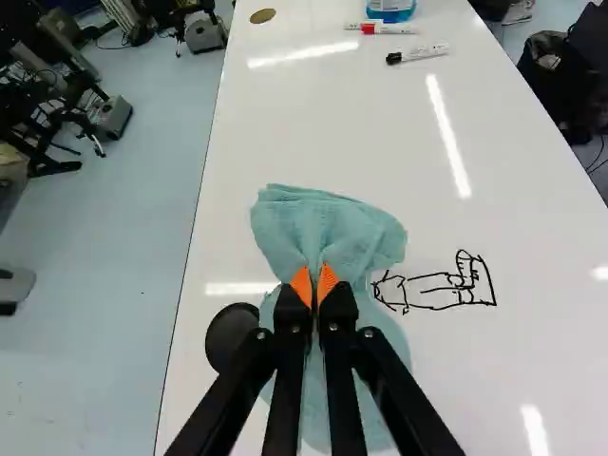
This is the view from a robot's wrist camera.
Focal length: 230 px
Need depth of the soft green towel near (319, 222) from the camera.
about 19.7 cm
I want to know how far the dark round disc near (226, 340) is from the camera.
about 28.2 cm
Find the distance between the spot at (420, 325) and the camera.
about 25.7 cm
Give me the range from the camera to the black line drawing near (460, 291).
about 26.4 cm
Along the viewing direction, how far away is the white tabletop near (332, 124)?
about 40.4 cm
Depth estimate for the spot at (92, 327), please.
about 119.8 cm
